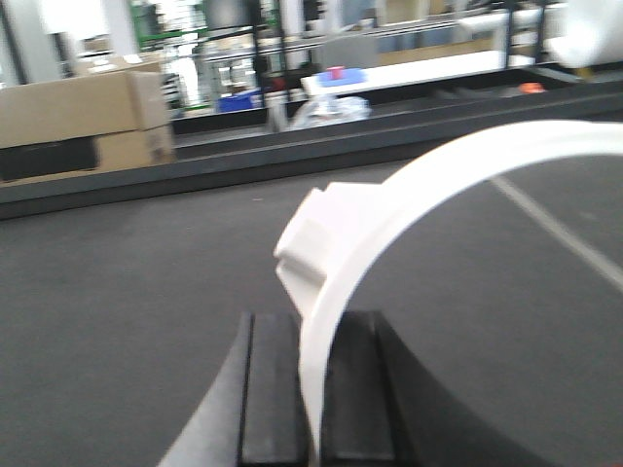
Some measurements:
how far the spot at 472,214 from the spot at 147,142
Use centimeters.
80.2
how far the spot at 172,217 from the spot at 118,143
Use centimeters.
28.4
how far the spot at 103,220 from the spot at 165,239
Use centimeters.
22.3
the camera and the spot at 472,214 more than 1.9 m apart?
No.
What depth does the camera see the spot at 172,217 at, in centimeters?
105.0
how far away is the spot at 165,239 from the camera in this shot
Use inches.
37.6
